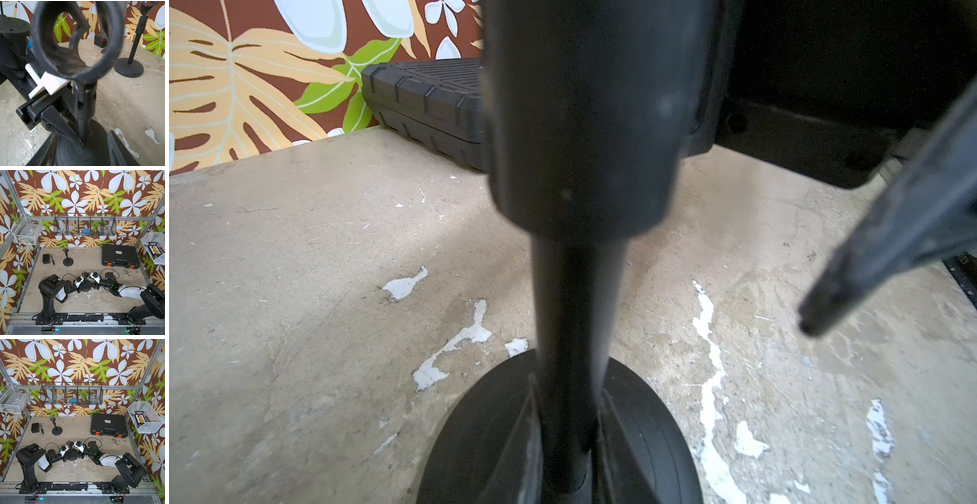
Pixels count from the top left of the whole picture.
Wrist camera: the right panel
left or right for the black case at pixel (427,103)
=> My answer: left.
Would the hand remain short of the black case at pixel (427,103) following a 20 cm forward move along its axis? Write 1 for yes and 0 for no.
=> 1
